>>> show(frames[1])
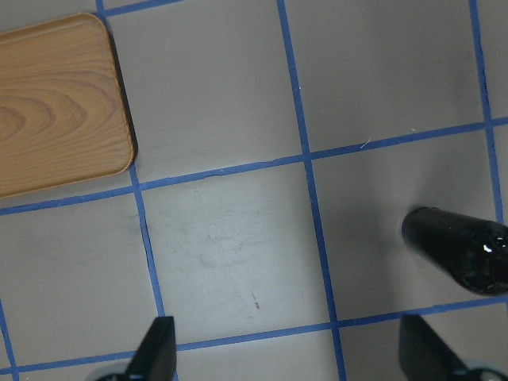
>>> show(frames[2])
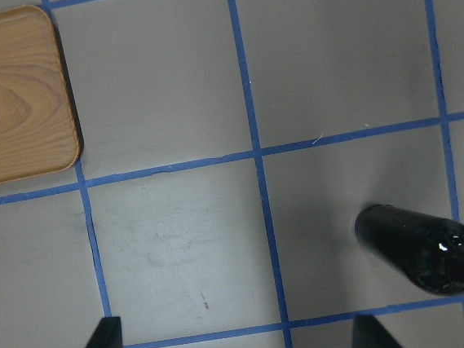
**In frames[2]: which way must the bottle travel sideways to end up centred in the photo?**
left

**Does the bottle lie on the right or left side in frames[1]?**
right

